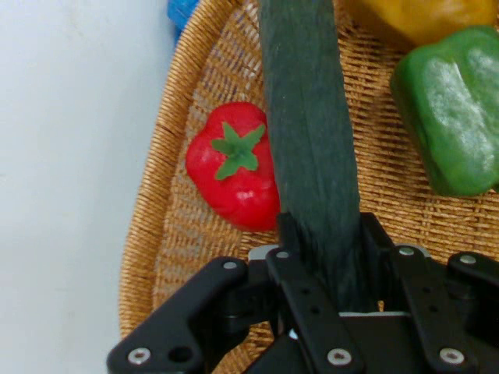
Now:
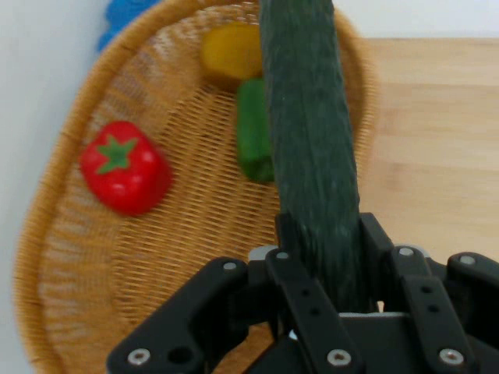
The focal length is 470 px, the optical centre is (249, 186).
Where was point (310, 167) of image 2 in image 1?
moved
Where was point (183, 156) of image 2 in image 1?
hidden
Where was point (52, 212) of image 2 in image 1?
[159, 231]
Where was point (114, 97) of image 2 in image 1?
[216, 71]
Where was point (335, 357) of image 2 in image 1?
on the gripper
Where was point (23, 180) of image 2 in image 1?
[105, 186]
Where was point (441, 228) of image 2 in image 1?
out of view
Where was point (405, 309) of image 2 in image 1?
on the gripper
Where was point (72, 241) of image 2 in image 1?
[184, 265]
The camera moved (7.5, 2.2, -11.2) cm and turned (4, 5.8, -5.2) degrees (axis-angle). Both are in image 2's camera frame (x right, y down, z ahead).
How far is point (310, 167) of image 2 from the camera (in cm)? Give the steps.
In image 1: it moved, so can't triangulate
Depth by eye: about 17.9 cm
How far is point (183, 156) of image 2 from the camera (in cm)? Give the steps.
In image 1: hidden, so can't triangulate
Depth by eye: about 44.2 cm
